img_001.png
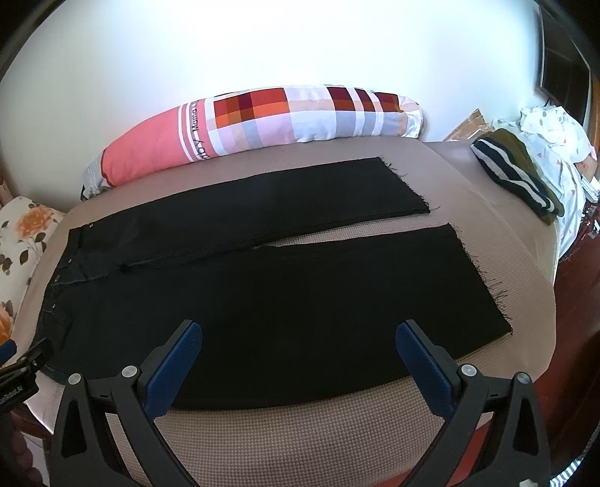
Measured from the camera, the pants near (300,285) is 257 mm away.
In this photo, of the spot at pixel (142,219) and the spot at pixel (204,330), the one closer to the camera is the spot at pixel (204,330).
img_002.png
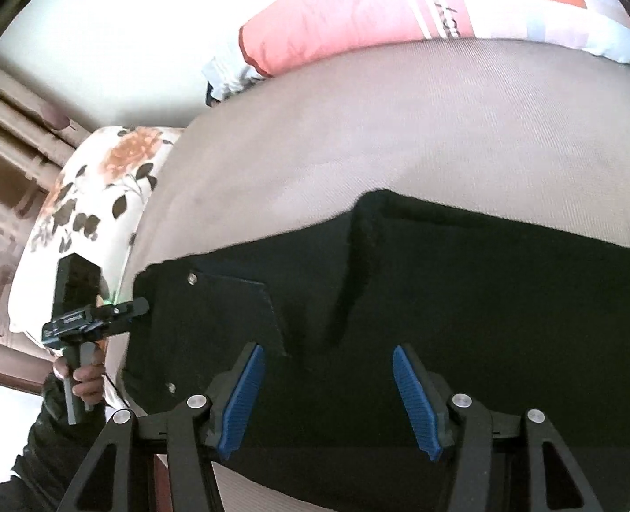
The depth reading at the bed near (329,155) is 266 mm.
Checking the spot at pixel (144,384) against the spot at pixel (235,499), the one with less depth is the spot at pixel (235,499).
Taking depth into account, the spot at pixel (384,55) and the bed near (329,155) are 208 mm apart.
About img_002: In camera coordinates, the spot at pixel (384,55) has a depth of 304 mm.
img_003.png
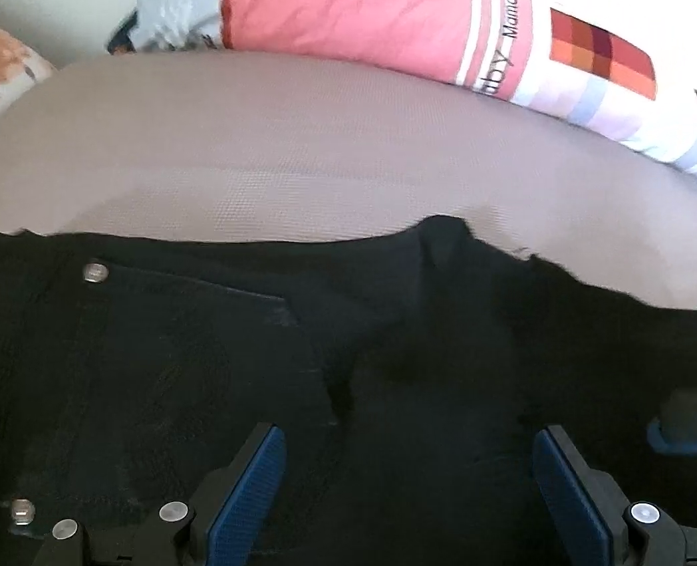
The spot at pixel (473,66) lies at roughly 414 mm from the camera.
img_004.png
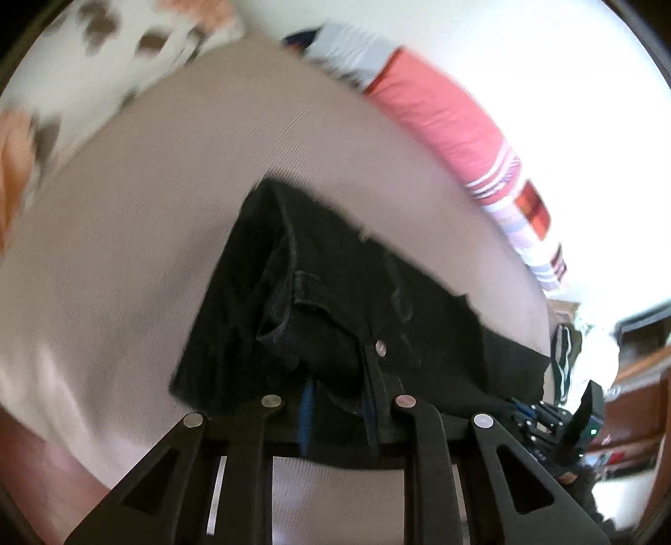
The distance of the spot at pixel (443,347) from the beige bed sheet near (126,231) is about 317 mm.
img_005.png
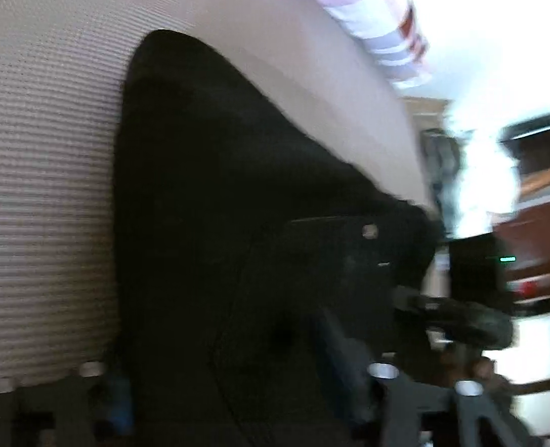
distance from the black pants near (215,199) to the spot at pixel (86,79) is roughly 84 mm
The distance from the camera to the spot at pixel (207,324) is 121 mm.
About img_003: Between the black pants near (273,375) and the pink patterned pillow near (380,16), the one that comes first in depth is the black pants.
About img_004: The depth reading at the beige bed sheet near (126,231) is 132 mm.
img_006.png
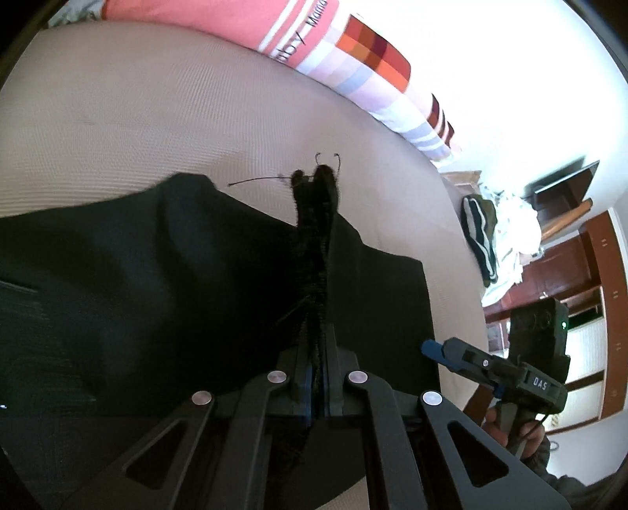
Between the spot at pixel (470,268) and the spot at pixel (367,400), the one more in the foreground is the spot at pixel (367,400).
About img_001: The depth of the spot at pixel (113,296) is 252 mm.
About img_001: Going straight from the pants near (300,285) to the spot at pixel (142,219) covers 328 mm.
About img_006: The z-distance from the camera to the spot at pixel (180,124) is 157 mm.
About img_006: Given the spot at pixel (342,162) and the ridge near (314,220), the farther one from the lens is the spot at pixel (342,162).
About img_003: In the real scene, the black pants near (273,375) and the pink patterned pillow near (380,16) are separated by 414 mm, point to point.
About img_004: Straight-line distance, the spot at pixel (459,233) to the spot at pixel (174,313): 419 mm.
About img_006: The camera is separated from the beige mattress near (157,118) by 143 mm.
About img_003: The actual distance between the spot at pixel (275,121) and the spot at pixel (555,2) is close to 380 mm.
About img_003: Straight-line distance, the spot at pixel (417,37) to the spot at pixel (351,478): 445 mm.
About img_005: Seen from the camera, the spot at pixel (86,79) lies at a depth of 112 mm.
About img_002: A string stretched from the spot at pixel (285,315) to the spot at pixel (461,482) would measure 167 mm.
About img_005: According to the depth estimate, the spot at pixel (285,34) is 279 mm from the camera.
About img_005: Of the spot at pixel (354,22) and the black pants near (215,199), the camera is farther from the spot at pixel (354,22).
